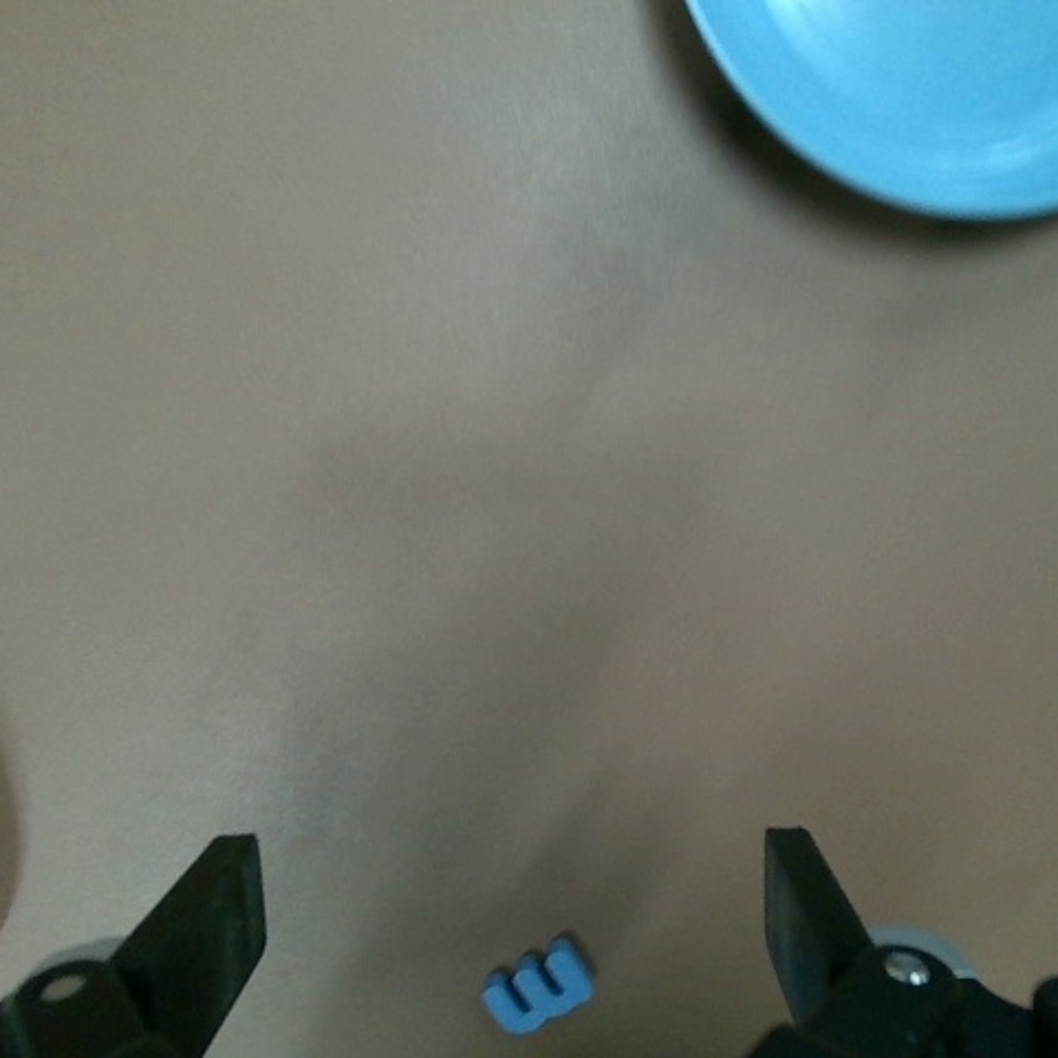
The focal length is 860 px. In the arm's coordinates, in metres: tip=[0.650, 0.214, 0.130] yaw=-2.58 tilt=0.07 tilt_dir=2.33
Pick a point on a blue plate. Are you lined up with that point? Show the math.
Blue plate: at (951, 109)
Spot straight below the gripper: (530, 634)
Gap right in the picture ≈ 0.134 m
Gap up in the picture ≈ 0.168 m
Picture right, in the arm's axes = (cos(yaw), sin(yaw)) = (cos(-2.58), sin(-2.58)) = (-0.846, -0.533)
Picture up, in the arm's axes = (-sin(yaw), cos(yaw)) = (0.533, -0.846)
Move = gap right * picture right + gap up * picture up = 0.134 * (-0.846, -0.533) + 0.168 * (0.533, -0.846) = (-0.024, -0.214) m
Target = tip + move = (0.650, 0.214) + (-0.024, -0.214) = (0.626, 0.000) m
Distance to move = sqrt((-0.024)^2 + (-0.214)^2) = 0.215 m
Lined up (within 0.02 m)? 0.215 >= 0.02, so no
